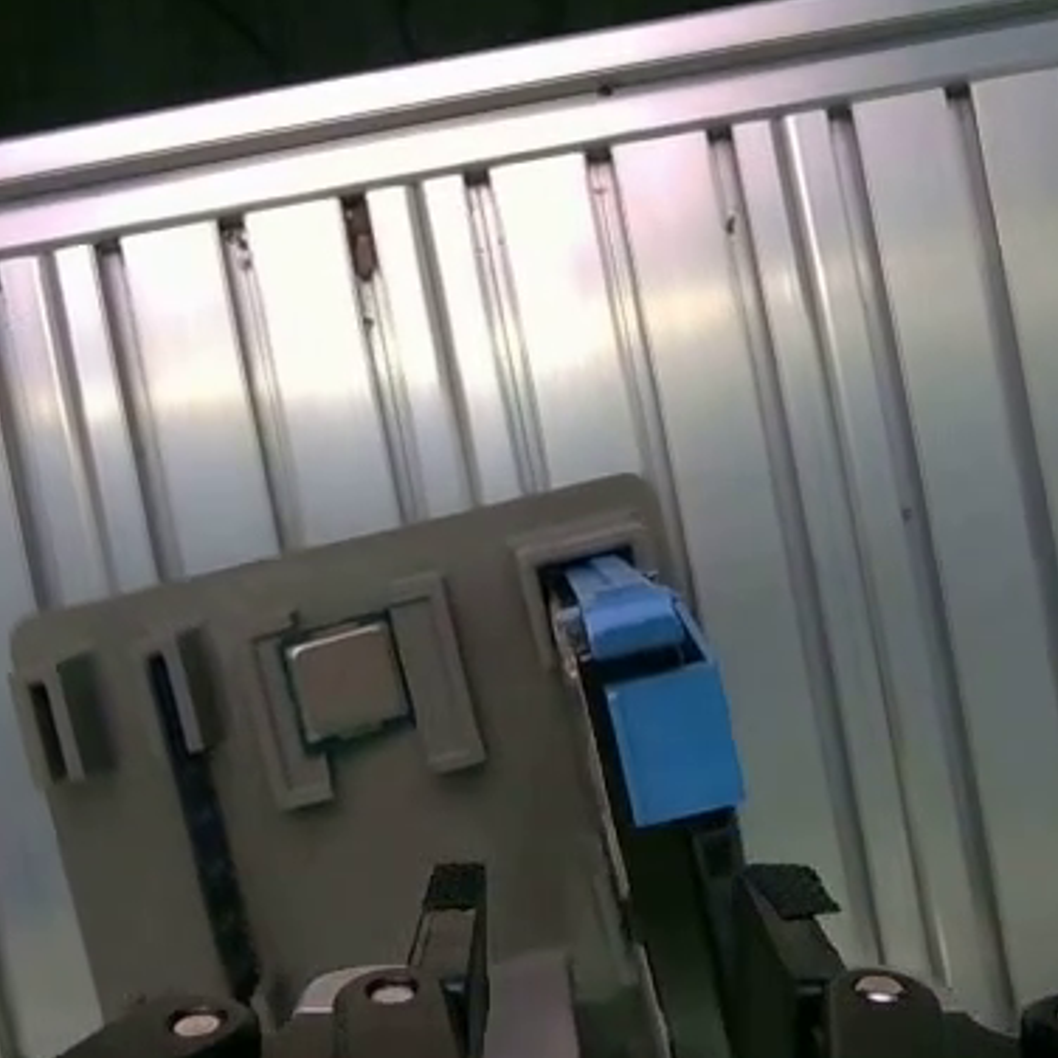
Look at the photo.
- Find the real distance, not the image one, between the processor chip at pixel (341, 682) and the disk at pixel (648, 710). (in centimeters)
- 16.3 centimetres.
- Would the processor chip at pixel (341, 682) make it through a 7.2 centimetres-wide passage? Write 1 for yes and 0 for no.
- 1
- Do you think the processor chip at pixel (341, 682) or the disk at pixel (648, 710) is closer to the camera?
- The disk.
